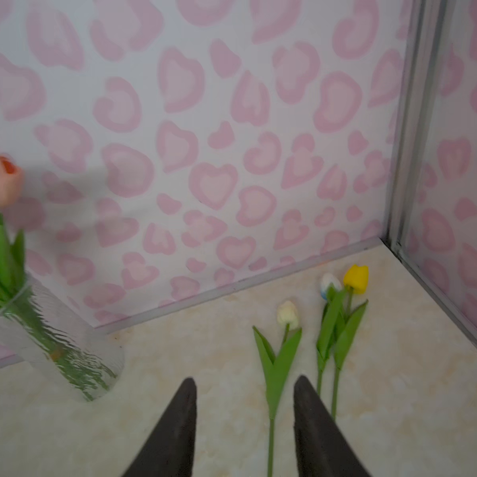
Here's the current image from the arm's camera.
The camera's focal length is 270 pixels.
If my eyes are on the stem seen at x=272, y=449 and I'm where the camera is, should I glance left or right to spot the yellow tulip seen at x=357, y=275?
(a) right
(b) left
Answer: a
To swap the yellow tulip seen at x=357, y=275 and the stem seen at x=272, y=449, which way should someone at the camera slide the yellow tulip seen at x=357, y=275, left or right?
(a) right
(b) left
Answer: b
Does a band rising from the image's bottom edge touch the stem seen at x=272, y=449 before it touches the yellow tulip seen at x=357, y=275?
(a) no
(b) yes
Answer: b
